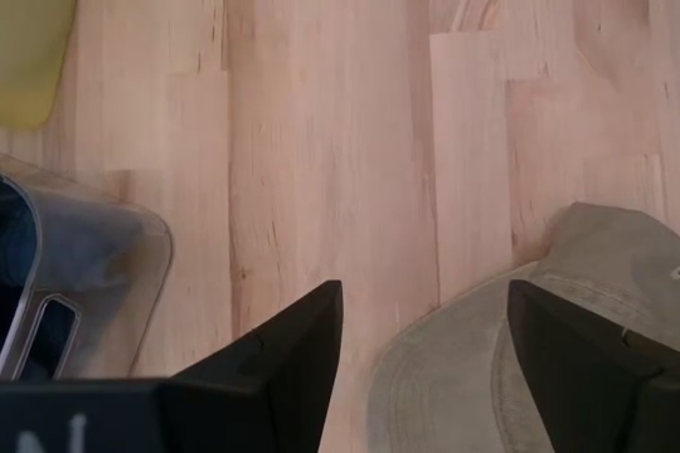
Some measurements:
Prompt: Give me the fingertip distance to the bin at (78, 247). Use inches. Just the number.
Response: 7.5

Prompt: Give me the fingertip distance to the beige hat at (451, 402). Use inches. Just the number.
Response: 5.4

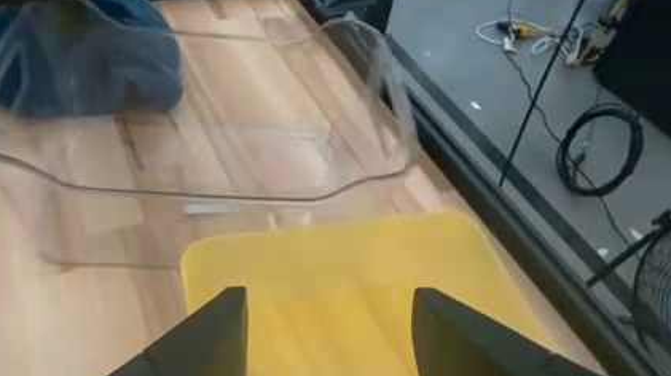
Prompt: Give me the fingertip distance to the blue denim hat at (107, 72). Use inches. Just the number.
Response: 15.3

